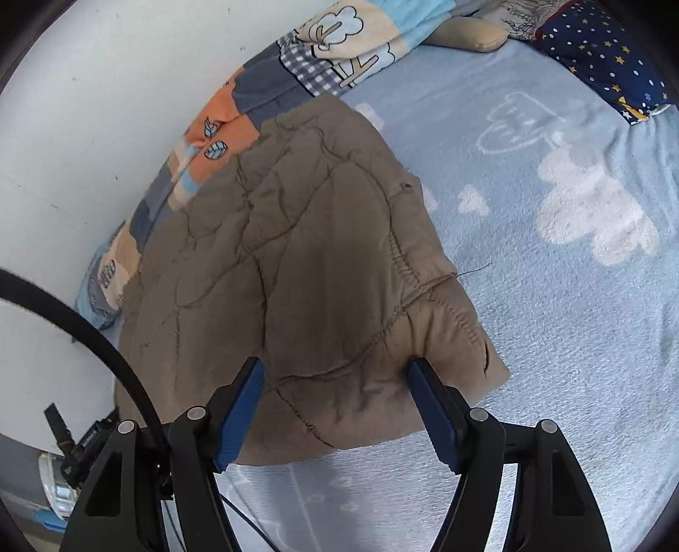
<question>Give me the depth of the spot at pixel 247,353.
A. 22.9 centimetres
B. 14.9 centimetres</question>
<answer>B</answer>
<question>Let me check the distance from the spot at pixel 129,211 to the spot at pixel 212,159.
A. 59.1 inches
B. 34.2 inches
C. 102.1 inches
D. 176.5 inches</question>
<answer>B</answer>
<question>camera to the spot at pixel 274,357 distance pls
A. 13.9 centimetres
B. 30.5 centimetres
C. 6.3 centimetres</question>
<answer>A</answer>
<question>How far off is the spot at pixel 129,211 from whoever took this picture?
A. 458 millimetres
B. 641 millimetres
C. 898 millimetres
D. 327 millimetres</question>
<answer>C</answer>
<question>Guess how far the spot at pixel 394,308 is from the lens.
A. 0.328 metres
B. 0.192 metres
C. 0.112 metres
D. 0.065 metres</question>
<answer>C</answer>
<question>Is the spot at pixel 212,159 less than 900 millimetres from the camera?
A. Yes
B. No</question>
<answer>A</answer>
